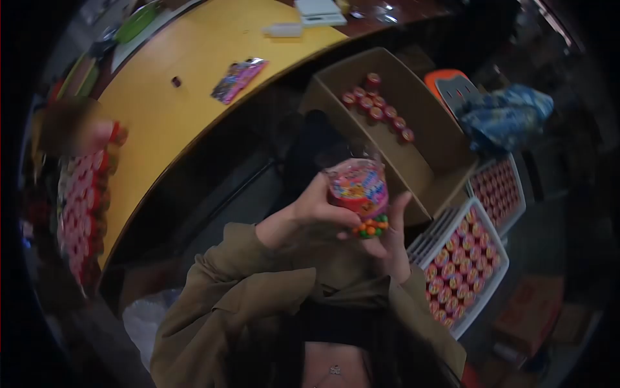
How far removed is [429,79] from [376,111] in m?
0.312

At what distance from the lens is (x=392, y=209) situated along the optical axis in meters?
0.246

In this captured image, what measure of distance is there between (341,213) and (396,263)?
0.511 feet

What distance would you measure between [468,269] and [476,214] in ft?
0.683

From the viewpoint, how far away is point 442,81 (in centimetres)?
70.7

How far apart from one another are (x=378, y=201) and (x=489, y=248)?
72.0cm

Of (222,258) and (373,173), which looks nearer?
(373,173)

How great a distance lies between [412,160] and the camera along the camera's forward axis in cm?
88.8

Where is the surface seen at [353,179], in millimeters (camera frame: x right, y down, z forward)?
(30, -14, 195)

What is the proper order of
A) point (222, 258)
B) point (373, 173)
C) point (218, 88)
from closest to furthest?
1. point (373, 173)
2. point (222, 258)
3. point (218, 88)

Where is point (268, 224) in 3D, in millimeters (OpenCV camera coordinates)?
(-84, 48, 296)

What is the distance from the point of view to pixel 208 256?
11.95 inches

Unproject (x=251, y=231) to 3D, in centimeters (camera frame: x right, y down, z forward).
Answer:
(-11.6, 6.1, 30.5)

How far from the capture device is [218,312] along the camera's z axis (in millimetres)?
154

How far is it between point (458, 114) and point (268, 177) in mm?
951

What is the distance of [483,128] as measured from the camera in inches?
19.33

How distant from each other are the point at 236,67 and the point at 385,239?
1.719ft

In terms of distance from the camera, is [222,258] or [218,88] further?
[218,88]

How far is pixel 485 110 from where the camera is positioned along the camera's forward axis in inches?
18.75

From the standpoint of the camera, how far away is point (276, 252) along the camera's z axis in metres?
0.338

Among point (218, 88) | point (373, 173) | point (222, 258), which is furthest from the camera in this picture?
point (218, 88)

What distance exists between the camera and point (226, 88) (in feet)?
1.302
